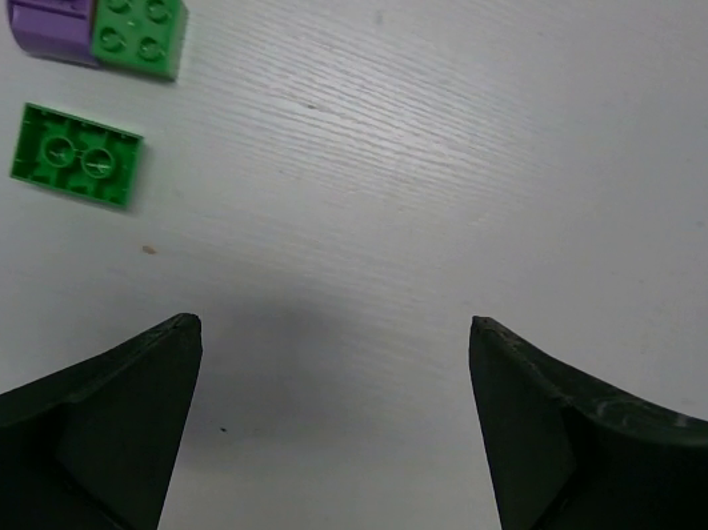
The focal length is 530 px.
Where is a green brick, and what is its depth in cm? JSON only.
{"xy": [66, 153], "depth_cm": 22.0}
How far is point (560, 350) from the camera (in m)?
0.28
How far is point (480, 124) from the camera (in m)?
0.26
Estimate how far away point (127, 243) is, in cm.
24.5
